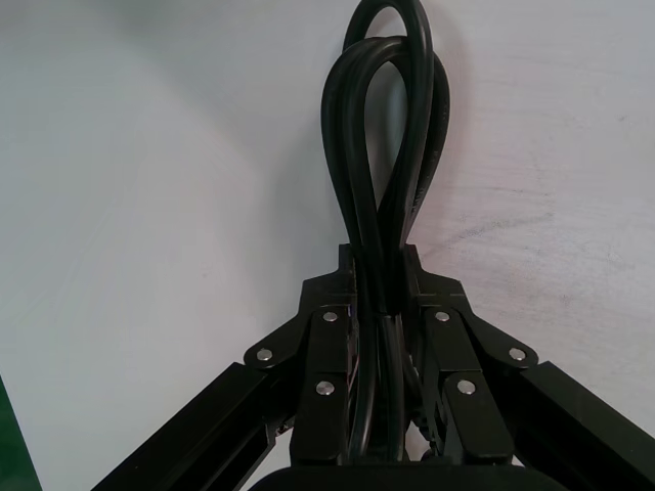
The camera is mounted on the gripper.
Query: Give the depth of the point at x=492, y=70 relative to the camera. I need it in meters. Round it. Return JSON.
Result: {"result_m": 0.15}
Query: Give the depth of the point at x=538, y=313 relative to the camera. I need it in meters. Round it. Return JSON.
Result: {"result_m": 0.17}
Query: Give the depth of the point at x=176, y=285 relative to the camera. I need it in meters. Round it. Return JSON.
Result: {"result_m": 0.23}
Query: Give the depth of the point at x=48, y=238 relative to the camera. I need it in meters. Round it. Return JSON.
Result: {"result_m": 0.26}
